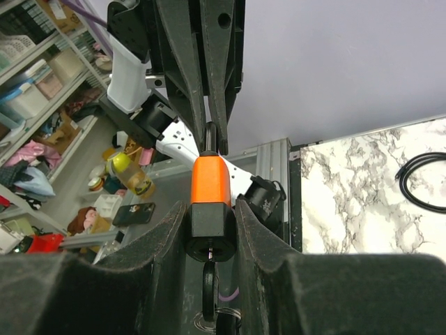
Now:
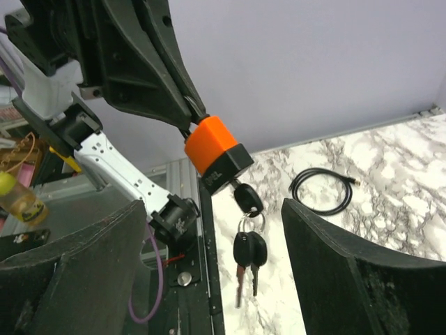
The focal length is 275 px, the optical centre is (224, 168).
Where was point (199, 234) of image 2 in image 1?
[285, 220]
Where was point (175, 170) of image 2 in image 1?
[265, 153]
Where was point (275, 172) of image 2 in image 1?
[379, 156]
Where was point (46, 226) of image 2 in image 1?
[152, 200]
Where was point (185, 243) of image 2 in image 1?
[269, 228]
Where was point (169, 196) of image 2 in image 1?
[252, 178]
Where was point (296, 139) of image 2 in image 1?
[412, 117]
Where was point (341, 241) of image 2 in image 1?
on the gripper
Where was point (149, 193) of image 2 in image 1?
[233, 176]
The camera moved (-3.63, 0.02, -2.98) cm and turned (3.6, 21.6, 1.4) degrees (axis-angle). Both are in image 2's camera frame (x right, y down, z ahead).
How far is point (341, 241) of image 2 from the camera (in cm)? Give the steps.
Match in image 1: it moves with the camera, so can't triangulate
Depth by eye: about 8.5 cm
